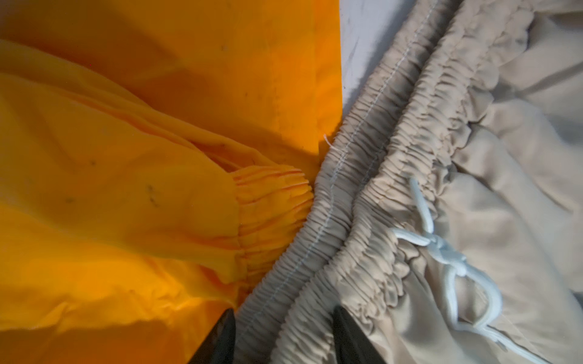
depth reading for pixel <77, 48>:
91 millimeters.
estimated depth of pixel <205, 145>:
102 millimeters.
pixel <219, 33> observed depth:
100 millimeters.
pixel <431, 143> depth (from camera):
103 millimeters.
